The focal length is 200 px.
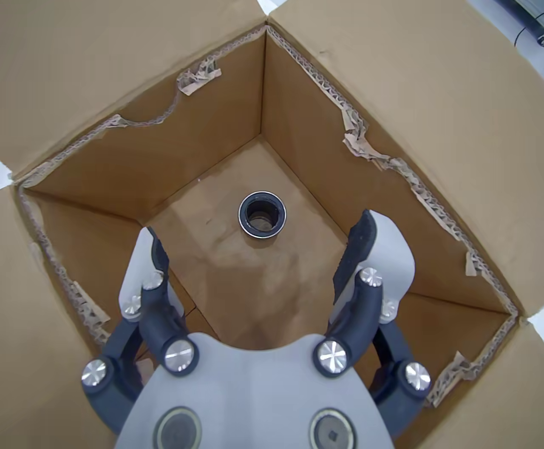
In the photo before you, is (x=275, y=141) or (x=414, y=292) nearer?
(x=414, y=292)

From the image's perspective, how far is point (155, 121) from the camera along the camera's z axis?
16.1 cm

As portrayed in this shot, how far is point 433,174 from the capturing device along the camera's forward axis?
0.424ft

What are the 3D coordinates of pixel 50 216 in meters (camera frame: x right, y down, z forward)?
(-0.155, -0.001, 0.139)

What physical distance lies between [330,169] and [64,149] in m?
0.221

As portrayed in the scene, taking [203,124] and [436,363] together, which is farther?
[203,124]

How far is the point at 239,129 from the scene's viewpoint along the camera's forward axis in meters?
0.255

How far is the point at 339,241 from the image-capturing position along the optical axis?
276 mm

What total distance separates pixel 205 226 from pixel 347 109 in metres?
0.212

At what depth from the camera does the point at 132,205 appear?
0.237 m

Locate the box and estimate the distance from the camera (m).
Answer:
[127, 140], 0.157 m

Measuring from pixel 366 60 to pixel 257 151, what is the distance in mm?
181

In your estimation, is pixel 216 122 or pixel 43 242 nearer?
pixel 43 242

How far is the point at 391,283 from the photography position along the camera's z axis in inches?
3.02

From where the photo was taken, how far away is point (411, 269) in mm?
79

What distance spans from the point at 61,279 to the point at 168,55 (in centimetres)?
16.4

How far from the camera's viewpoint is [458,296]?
0.162 m

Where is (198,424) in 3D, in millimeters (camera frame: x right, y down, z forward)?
(-16, 49, 45)
